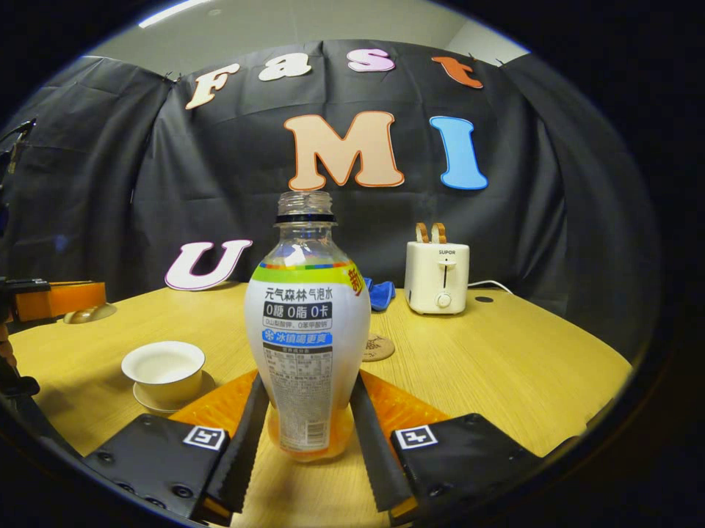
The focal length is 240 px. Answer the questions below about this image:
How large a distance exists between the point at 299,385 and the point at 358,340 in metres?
0.036

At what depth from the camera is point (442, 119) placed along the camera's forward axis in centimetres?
62.1

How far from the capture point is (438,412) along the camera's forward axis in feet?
0.280

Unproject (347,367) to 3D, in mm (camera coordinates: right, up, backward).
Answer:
(0, -54, -100)

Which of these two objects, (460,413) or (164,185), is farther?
(164,185)

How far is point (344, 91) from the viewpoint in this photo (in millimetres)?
633

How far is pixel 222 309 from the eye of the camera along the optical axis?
49.1 centimetres

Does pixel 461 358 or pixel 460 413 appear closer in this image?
pixel 460 413

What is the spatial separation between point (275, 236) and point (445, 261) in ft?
1.902

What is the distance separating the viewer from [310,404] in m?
0.097

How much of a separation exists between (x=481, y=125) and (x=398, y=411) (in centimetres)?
93.9

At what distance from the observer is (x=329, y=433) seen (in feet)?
0.356

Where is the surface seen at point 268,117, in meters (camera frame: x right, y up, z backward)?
(-0.275, 0.615, -0.668)

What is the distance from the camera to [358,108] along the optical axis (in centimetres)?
64.3

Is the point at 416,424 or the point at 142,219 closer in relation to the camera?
the point at 416,424

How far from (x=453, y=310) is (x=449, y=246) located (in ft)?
0.513

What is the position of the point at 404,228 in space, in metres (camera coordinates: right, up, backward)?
(0.167, 0.127, -0.735)

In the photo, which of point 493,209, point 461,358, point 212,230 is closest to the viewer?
point 461,358

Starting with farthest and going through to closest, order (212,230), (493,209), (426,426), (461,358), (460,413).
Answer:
(212,230), (493,209), (461,358), (460,413), (426,426)

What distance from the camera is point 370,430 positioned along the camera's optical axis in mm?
76

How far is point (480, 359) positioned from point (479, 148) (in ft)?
2.394

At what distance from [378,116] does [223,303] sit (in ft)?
2.634

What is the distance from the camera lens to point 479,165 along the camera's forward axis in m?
0.643
